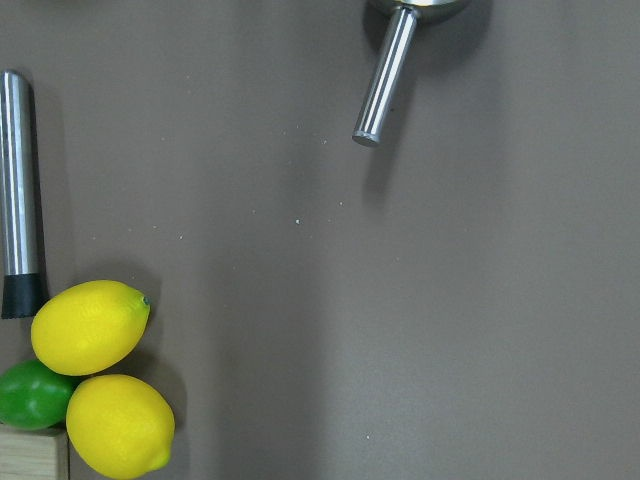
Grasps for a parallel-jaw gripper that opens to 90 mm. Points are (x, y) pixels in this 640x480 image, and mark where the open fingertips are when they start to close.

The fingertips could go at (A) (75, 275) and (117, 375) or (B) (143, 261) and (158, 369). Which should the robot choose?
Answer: A

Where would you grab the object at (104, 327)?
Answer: [[85, 269], [116, 380]]

